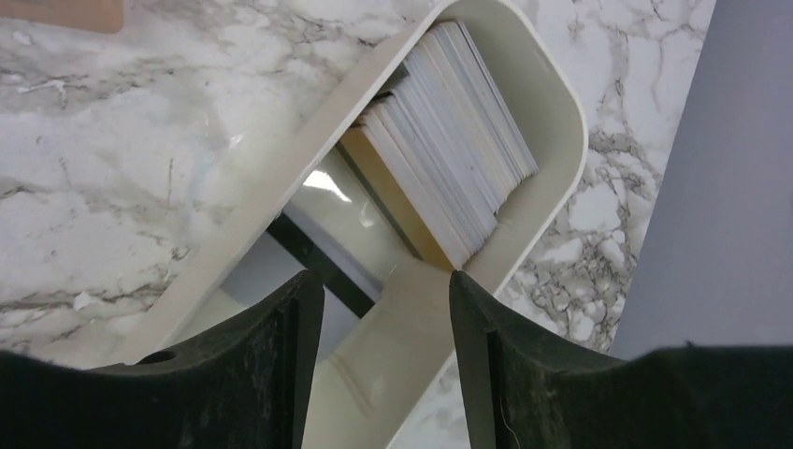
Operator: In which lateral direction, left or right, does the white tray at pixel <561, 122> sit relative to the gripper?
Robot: right
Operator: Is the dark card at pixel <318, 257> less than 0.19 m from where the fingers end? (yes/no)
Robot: yes
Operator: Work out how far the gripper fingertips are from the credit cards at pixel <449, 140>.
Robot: 7.2 cm
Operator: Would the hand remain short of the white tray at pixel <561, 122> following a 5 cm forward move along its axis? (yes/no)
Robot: yes
